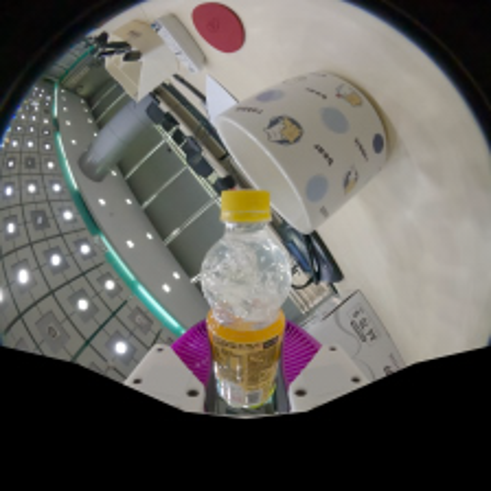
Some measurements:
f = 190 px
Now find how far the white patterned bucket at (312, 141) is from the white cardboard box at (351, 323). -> 39.8 cm
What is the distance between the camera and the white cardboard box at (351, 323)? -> 34.0 cm
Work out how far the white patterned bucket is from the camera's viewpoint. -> 6.9 cm
